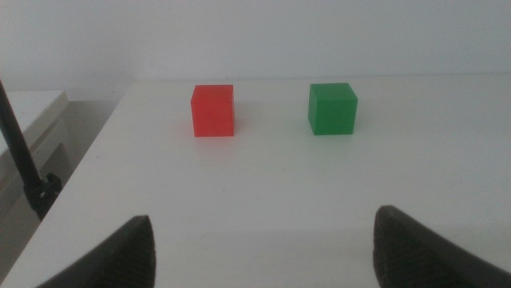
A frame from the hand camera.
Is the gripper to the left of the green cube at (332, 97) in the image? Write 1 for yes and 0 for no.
1
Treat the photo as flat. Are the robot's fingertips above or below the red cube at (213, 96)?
below
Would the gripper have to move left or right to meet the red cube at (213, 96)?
left
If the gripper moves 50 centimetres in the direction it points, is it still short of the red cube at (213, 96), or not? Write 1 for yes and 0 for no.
0
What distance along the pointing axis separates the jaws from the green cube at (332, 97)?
approx. 33.8 centimetres
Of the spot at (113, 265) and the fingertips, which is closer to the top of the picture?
the fingertips
